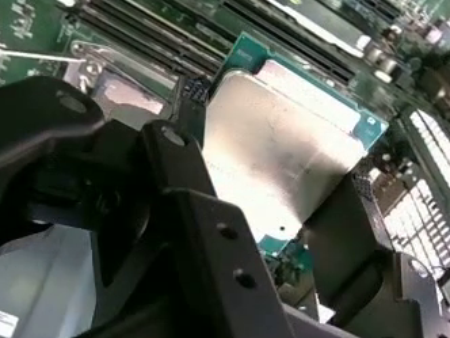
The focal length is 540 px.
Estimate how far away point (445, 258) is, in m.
0.275
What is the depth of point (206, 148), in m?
0.148
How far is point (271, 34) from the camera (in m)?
0.306
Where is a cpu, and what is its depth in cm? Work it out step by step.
Pixel: (281, 148)
Edge pixels: (206, 110), (333, 187)
Size in the image = √((333 - 206)² + (187 - 110)²) = 149 px
Actual size ≈ 4.3 cm
Distance = focal length × actual size / size in the image = 540 × 4.3 / 149 = 15.6 cm
